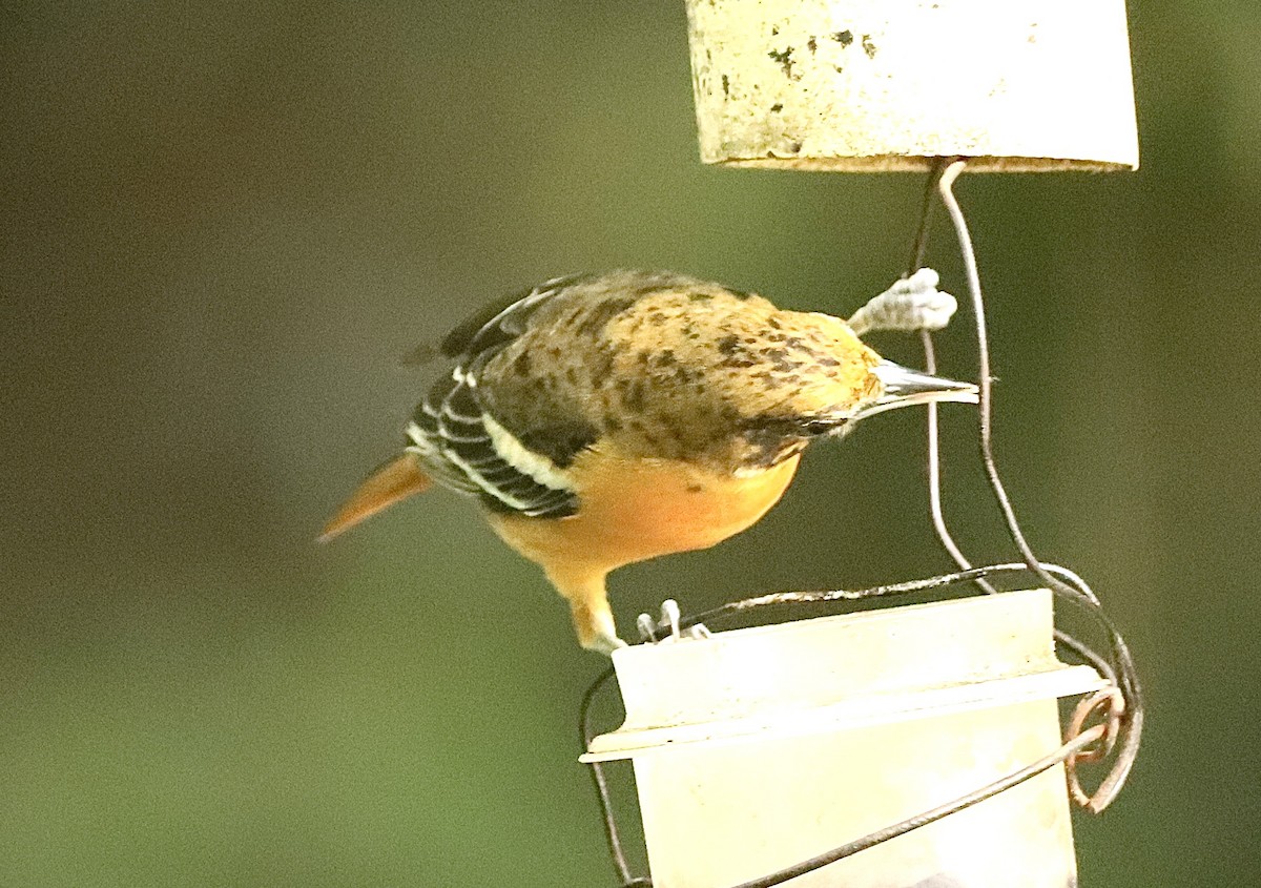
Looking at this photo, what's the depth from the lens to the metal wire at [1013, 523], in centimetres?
I'd estimate 45.7 cm.
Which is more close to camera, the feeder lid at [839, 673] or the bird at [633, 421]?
The feeder lid is closest.
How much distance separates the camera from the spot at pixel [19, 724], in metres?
Looks like 0.711 m.
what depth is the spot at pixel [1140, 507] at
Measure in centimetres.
Depth: 75.8 cm.
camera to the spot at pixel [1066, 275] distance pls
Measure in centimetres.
Somewhere near 76.6 cm.
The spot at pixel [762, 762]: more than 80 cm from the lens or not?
No
